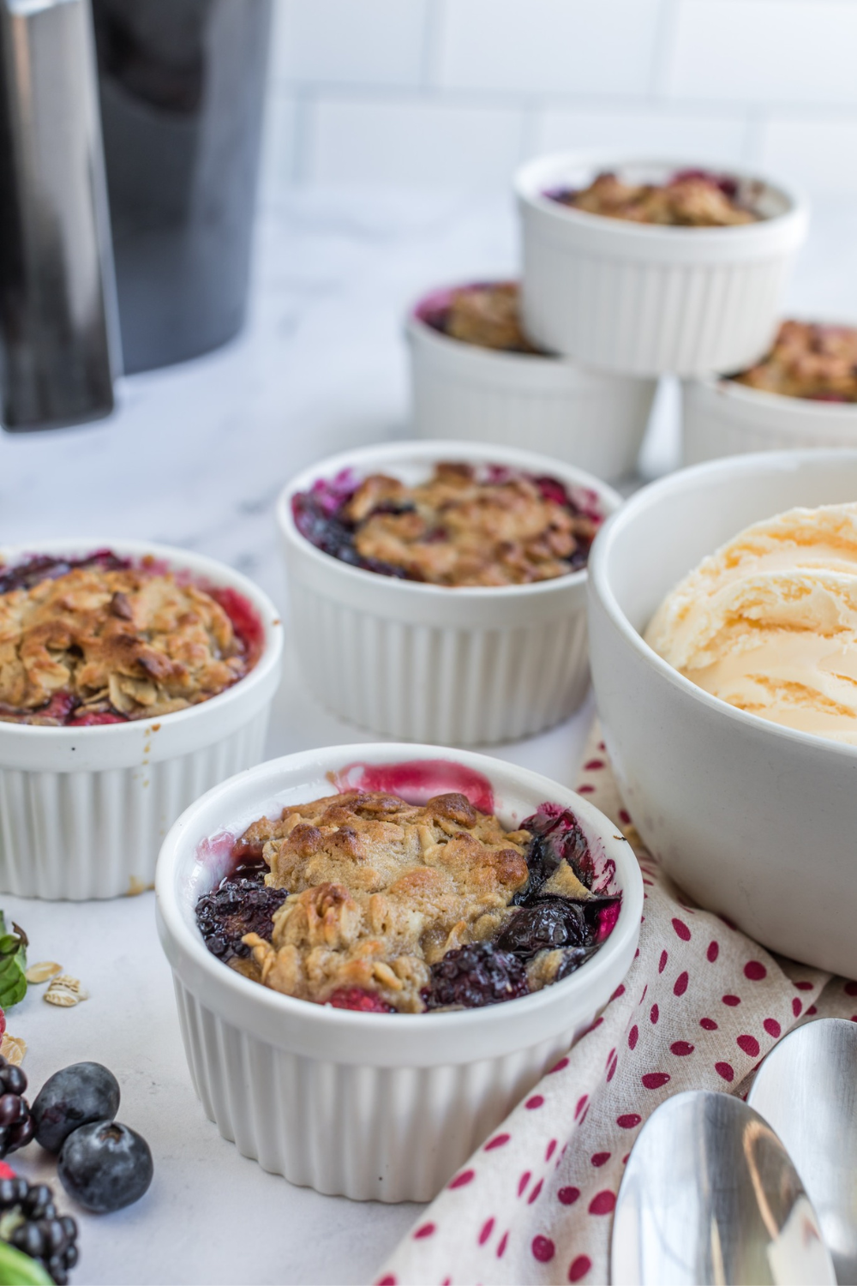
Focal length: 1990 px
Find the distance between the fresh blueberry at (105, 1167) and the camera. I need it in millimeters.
366 millimeters
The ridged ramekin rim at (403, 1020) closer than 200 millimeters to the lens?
no
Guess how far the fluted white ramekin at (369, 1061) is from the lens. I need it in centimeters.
35.4 centimeters
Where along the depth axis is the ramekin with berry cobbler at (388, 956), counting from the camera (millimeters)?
375 millimeters
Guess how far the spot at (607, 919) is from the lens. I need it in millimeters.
386 millimeters
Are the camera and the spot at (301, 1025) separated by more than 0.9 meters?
no
